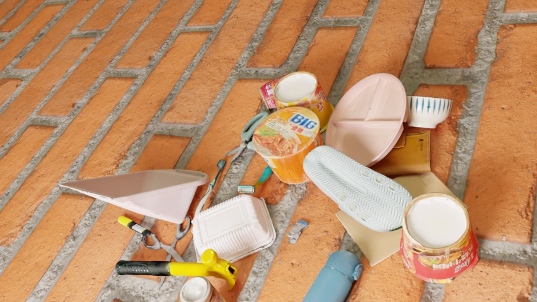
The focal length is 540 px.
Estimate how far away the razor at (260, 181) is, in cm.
120.5
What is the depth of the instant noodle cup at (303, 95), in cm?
128.7
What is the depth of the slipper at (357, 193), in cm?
107.2
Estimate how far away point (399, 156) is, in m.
1.12
